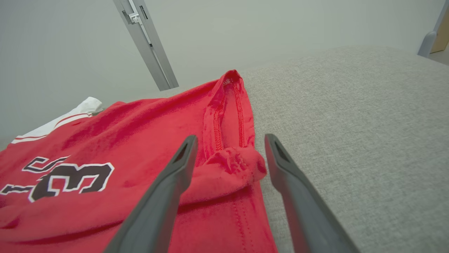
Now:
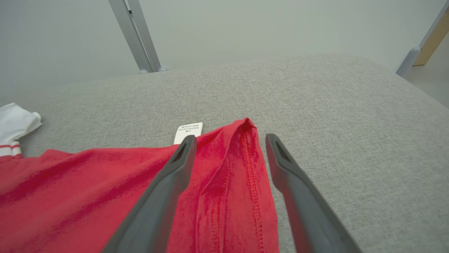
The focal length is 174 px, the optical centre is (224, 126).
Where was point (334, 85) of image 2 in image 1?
[353, 70]
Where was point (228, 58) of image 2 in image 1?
[241, 70]
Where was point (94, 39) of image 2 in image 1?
[119, 70]
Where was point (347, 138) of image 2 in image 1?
[378, 113]
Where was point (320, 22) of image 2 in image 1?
[326, 23]
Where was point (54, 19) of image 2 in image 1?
[84, 56]
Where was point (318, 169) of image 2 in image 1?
[354, 144]
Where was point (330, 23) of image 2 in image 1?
[336, 22]
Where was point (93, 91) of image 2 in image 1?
hidden
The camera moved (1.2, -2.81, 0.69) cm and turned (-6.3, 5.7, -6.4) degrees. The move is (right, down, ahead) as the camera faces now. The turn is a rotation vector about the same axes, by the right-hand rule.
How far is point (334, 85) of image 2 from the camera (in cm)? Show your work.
Match in image 1: (353, 70)
Lens distortion: small
Corrected for the turn = (353, 70) rotated by (6.3, -5.7, 6.4) degrees = (338, 66)
Shift in y = 66 - 85 = -19 px
Pixels from centre = 66 - 126 = -60 px
Depth = (focal length × move down - pixels from centre × move ahead) / shift = (174 × (-2.81) - (-60) × 0.69) / (-19) = (-488.94 - (-41.4)) / (-19) = -447.54 / (-19) = 23.6 cm
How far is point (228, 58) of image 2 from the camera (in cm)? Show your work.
Match in image 1: (241, 70)
Lens distortion: small
Corrected for the turn = (241, 70) rotated by (6.3, -5.7, 6.4) degrees = (231, 50)
Shift in y = 50 - 58 = -8 px, too small to triangulate
Depth ≈ 58.6 cm
